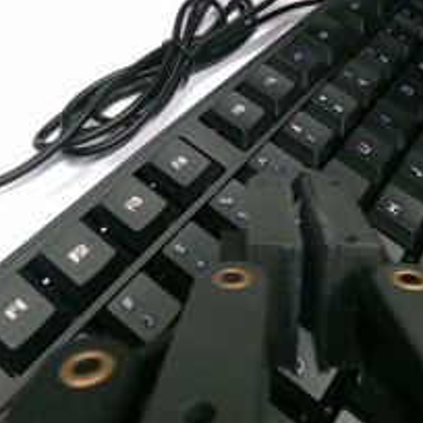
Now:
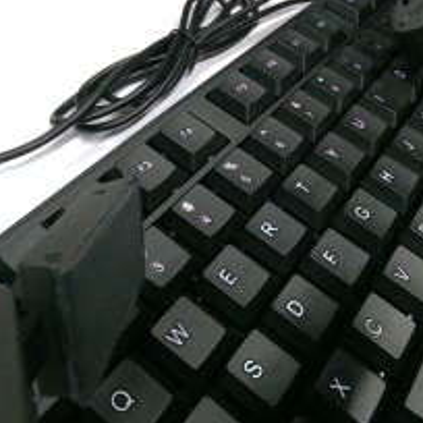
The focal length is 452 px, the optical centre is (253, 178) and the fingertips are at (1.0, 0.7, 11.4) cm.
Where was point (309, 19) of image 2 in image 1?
[311, 29]
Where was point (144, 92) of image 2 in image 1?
[135, 110]
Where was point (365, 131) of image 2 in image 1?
[371, 156]
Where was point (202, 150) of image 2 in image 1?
[195, 182]
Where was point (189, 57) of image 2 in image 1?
[183, 69]
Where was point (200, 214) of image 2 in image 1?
[192, 257]
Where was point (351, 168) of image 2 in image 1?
[355, 200]
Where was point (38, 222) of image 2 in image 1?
[16, 269]
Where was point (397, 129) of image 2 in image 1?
[403, 153]
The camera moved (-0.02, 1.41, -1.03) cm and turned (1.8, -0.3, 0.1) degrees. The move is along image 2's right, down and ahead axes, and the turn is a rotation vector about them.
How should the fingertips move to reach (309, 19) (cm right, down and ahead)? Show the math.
In image 1: (311, 29)
Lens distortion: small
Corrected for the turn = (311, 29) rotated by (-1.8, 0.3, -0.1) degrees = (313, 44)
Shift in y = 44 - 19 = 25 px
Pixels from centre = 44 - 178 = -134 px
Depth = (focal length · move down - pixels from centre · move ahead) / shift = (452 · 1.41 - (-134) · (-1.03)) / 25 = (637.32 - 138.02) / 25 = 499.3 / 25 = 20.0 cm
Right of the camera = (x - centre x) · depth / focal length = (309 - 253) · 20.0 / 452 = 2.5 cm
Down from the camera = (y - centre y) · depth / focal length = (19 - 178) · 20.0 / 452 = -7.0 cm
Offset = (right, down, depth) - fingertips = (2.5, -7.0, 20.0) - (1.0, 0.7, 11.4) = (1.5, -7.7, 8.6) cm
Is that point where the fingertips would close? no
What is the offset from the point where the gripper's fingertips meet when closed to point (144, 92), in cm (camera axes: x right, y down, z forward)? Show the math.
In image 1: (135, 110)
Lens distortion: small
Corrected for the turn = (135, 110) rotated by (-1.8, 0.3, -0.1) degrees = (138, 125)
Shift in y = 125 - 92 = 33 px
Pixels from centre = 125 - 178 = -53 px
Depth = (focal length · move down - pixels from centre · move ahead) / shift = (452 · 1.41 - (-53) · (-1.03)) / 33 = (637.32 - 54.59) / 33 = 582.73 / 33 = 17.7 cm
Right of the camera = (x - centre x) · depth / focal length = (144 - 253) · 17.7 / 452 = -4.3 cm
Down from the camera = (y - centre y) · depth / focal length = (92 - 178) · 17.7 / 452 = -3.4 cm
Offset = (right, down, depth) - fingertips = (-4.3, -3.4, 17.7) - (1.0, 0.7, 11.4) = (-5.3, -4.1, 6.3) cm
Is that point where the fingertips would close? no
